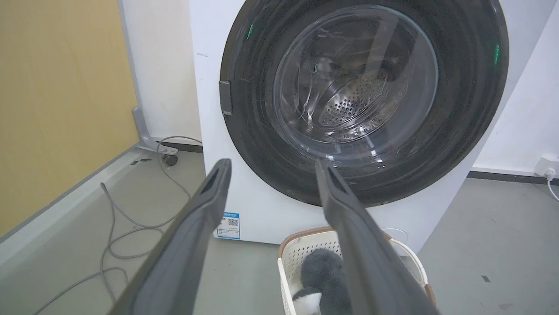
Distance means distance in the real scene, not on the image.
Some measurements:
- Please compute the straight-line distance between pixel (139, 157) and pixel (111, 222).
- 43.4 cm
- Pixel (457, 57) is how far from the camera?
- 34.4 cm
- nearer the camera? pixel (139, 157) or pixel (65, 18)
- Pixel (65, 18)
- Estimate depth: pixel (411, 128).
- 44.1 cm
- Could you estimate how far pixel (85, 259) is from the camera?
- 59.2 cm
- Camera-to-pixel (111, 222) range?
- 71.6 cm
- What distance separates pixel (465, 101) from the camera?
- 36.6 cm
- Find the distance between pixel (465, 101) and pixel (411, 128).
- 10.1 cm
